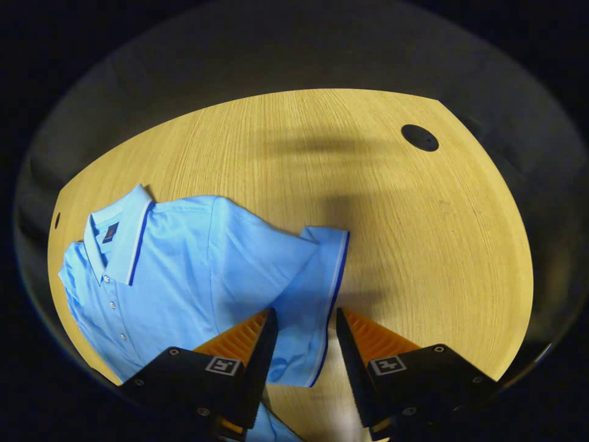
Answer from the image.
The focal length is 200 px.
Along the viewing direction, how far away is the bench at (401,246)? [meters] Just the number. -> 0.134
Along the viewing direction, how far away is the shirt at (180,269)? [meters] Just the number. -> 0.148
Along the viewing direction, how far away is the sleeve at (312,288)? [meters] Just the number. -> 0.135
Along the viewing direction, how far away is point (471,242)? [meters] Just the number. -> 0.127
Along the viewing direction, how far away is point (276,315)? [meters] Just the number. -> 0.131
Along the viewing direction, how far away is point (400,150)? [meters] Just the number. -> 0.168
